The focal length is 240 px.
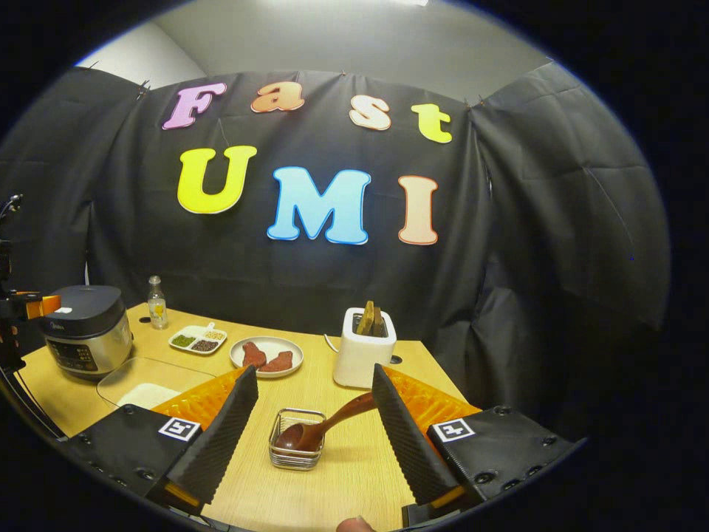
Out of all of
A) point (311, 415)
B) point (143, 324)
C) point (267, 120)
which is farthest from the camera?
point (267, 120)

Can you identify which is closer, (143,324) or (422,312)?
(143,324)

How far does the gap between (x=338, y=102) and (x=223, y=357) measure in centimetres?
115.6

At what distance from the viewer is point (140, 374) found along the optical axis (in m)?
0.314

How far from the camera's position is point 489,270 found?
0.873m

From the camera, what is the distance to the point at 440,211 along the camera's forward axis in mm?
883

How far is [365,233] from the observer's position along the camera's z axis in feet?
2.775

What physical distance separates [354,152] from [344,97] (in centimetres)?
34.7

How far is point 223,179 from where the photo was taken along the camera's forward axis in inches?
29.10

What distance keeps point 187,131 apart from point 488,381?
1.597m

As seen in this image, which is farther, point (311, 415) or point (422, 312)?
point (422, 312)

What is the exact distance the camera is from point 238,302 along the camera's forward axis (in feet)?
2.638

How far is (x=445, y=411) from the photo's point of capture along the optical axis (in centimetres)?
8.1

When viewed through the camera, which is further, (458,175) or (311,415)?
(458,175)

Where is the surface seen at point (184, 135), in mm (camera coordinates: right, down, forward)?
(-673, -631, 650)

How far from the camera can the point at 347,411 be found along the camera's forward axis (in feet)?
0.756

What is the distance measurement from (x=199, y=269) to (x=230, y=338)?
0.338 metres

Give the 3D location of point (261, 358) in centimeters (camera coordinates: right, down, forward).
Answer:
(-23.6, 27.6, 54.2)

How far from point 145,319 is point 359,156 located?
1.075 m

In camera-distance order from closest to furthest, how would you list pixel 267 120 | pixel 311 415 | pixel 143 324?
1. pixel 311 415
2. pixel 143 324
3. pixel 267 120

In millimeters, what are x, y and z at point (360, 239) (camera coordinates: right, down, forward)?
(21, -105, 844)

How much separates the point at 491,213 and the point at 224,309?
1.178m

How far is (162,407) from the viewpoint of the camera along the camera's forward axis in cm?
5.9
